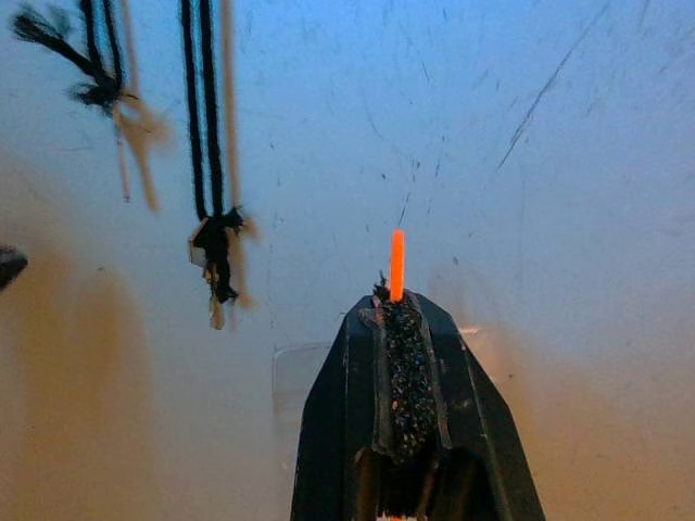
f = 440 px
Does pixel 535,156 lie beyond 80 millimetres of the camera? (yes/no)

yes

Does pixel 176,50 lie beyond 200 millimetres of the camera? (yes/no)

no

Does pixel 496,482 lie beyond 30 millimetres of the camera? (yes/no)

yes

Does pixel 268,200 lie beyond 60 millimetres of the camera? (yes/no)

yes

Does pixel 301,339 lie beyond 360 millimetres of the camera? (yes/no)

no

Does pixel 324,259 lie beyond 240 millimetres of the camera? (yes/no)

no

